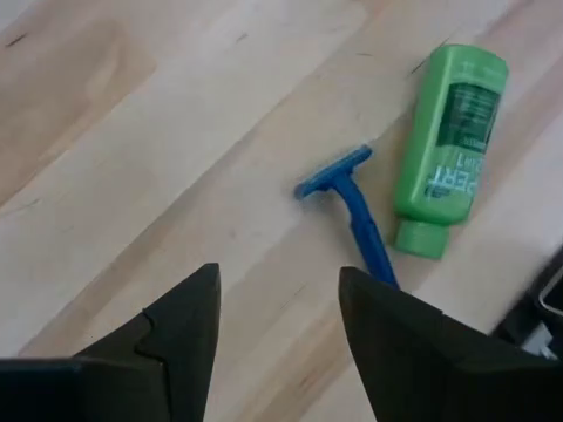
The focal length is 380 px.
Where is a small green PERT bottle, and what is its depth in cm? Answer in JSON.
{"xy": [468, 72], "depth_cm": 17.0}
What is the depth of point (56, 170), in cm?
14.6
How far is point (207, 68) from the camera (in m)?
0.159
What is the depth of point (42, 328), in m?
0.152
